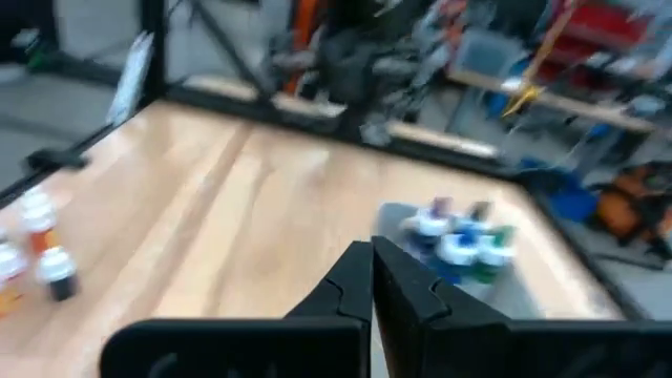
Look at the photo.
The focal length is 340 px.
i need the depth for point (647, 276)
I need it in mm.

~2128 mm.

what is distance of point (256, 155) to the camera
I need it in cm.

~53.5 cm.

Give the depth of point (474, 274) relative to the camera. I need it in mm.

~321 mm.

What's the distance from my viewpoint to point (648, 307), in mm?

~1869 mm.

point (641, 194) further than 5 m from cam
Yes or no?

No.

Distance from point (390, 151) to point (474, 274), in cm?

~37.3 cm.

